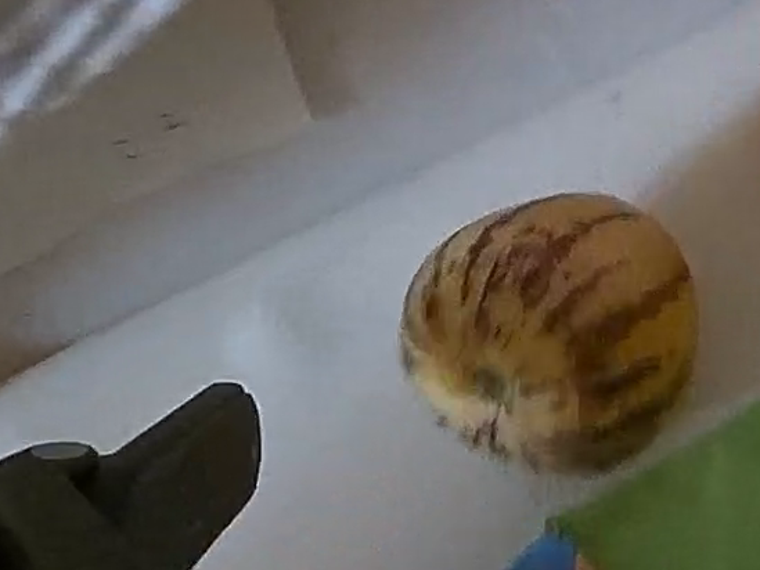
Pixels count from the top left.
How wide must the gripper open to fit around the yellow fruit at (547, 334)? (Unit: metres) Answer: 0.051 metres
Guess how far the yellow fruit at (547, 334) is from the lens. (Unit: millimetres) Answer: 162 millimetres
